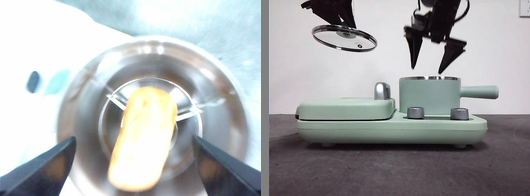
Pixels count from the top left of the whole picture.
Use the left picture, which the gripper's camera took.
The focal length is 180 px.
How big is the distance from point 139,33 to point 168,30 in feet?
0.148

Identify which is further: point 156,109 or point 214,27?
point 214,27

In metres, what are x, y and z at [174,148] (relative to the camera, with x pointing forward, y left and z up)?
(0.224, -0.049, -0.062)

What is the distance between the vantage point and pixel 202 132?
203 millimetres

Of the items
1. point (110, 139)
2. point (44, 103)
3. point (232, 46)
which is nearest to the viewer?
point (44, 103)

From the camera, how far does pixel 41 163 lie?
0.284 ft

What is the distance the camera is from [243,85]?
25.9 centimetres

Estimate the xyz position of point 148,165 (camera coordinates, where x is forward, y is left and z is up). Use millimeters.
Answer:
(150, -12, -55)

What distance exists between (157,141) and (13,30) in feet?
0.631

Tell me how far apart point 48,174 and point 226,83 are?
152 millimetres

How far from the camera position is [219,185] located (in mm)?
91

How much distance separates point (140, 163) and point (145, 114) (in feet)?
0.133

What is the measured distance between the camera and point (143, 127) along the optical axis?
15.2cm

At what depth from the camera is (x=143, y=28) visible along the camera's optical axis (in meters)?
0.287

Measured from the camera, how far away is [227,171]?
8.3 cm

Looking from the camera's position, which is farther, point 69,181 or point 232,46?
point 232,46

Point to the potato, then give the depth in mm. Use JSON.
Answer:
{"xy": [143, 136], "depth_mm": 150}

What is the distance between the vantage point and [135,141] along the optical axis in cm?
15.1
